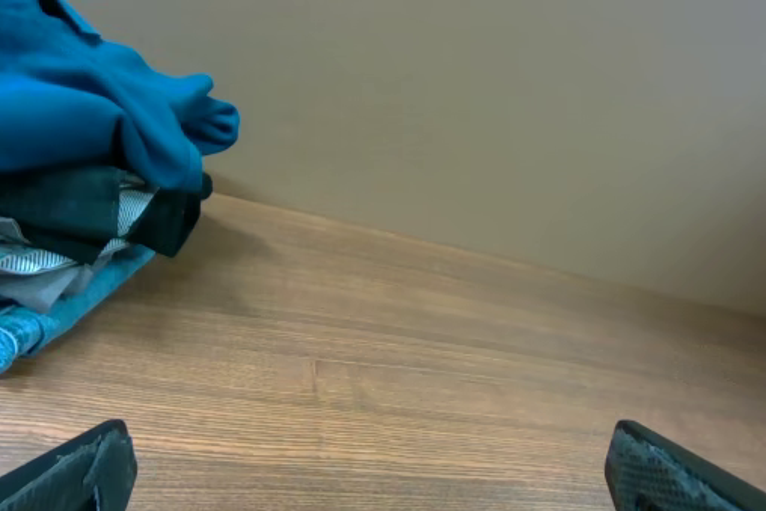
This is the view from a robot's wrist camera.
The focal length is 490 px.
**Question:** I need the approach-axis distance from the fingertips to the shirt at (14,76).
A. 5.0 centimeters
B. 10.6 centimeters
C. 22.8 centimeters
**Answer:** C

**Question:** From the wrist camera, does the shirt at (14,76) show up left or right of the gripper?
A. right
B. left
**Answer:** B

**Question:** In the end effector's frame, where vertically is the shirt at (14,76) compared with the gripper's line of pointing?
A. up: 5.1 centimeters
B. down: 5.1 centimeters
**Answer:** A

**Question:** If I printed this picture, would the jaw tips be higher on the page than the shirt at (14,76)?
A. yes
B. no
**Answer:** B

